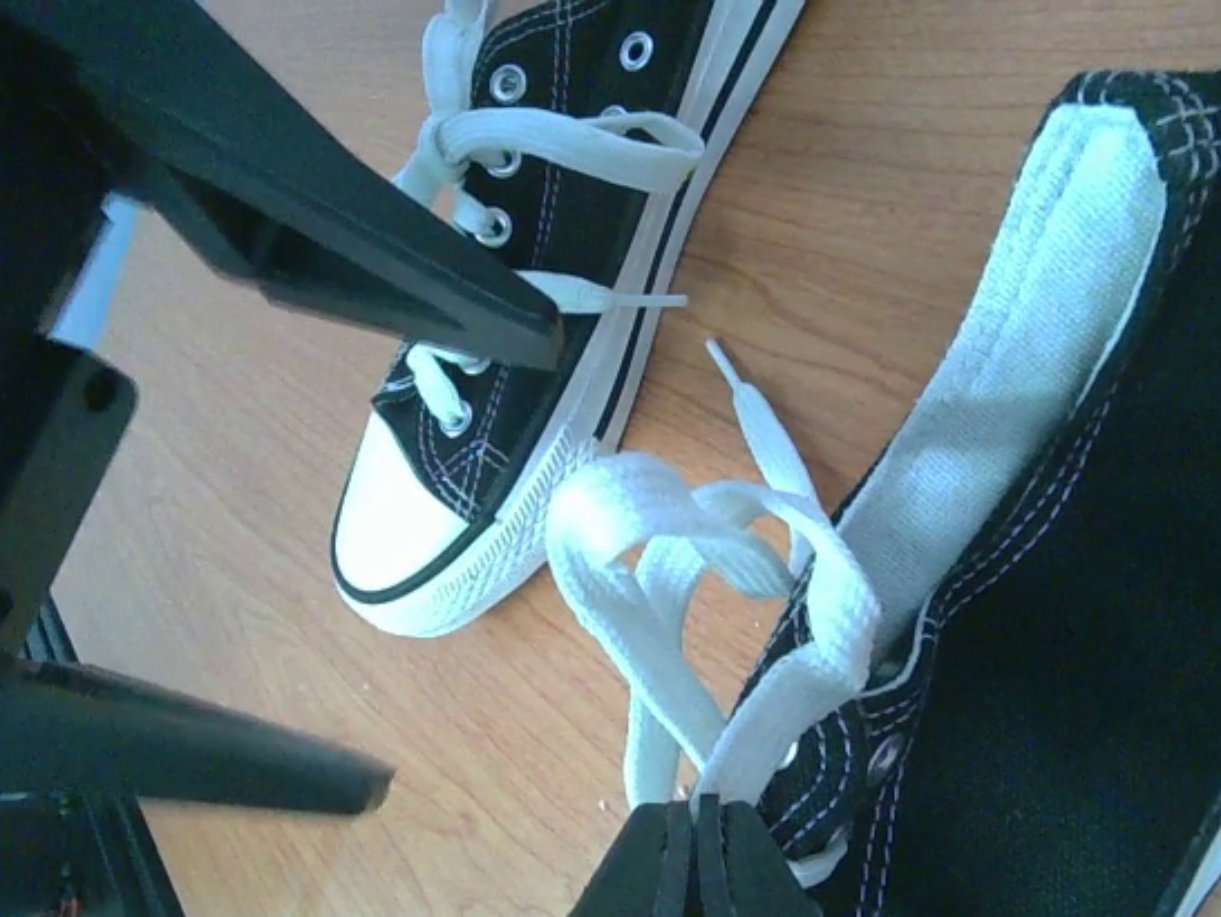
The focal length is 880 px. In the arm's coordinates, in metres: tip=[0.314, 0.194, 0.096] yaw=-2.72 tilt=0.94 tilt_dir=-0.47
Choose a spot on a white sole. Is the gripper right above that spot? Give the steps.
White sole: at (506, 558)
Where the gripper would land: (841, 828)
Error right in the picture ≈ -0.124 m
Error up in the picture ≈ 0.059 m
Picture right, in the arm's axes = (cos(yaw), sin(yaw)) = (cos(-2.72), sin(-2.72)) = (-0.912, -0.409)
Picture up, in the arm's axes = (-sin(yaw), cos(yaw)) = (0.409, -0.912)
Move = error right × picture right + error up × picture up = -0.124 × (-0.912, -0.409) + 0.059 × (0.409, -0.912) = (0.137, -0.003) m
Target = tip + move = (0.314, 0.194) + (0.137, -0.003) = (0.451, 0.191) m
Distance to move = √(0.137² + (-0.003)²) = 0.137 m
Lined up (within 0.02 m)? 0.137 ≥ 0.02, so no
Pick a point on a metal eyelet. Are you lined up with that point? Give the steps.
Metal eyelet: at (633, 54)
Where the gripper would land: (841, 828)
Error right in the picture ≈ -0.062 m
Error up in the picture ≈ 0.171 m
Picture right, in the arm's axes = (cos(yaw), sin(yaw)) = (cos(-2.72), sin(-2.72)) = (-0.912, -0.409)
Picture up, in the arm's axes = (-sin(yaw), cos(yaw)) = (0.409, -0.912)
Move = error right × picture right + error up × picture up = -0.062 × (-0.912, -0.409) + 0.171 × (0.409, -0.912) = (0.126, -0.131) m
Target = tip + move = (0.314, 0.194) + (0.126, -0.131) = (0.440, 0.063) m
Distance to move = √(0.126² + (-0.131)²) = 0.182 m
Lined up (within 0.02 m)? 0.182 ≥ 0.02, so no
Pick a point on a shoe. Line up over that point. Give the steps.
Shoe: at (584, 121)
Where the gripper would land: (841, 828)
Error right in the picture ≈ -0.068 m
Error up in the picture ≈ 0.150 m
Picture right, in the arm's axes = (cos(yaw), sin(yaw)) = (cos(-2.72), sin(-2.72)) = (-0.912, -0.409)
Picture up, in the arm's axes = (-sin(yaw), cos(yaw)) = (0.409, -0.912)
Move = error right × picture right + error up × picture up = -0.068 × (-0.912, -0.409) + 0.150 × (0.409, -0.912) = (0.123, -0.109) m
Target = tip + move = (0.314, 0.194) + (0.123, -0.109) = (0.437, 0.085) m
Distance to move = √(0.123² + (-0.109)²) = 0.164 m
Lined up to begin with (within 0.02 m)? 0.164 ≥ 0.02, so no
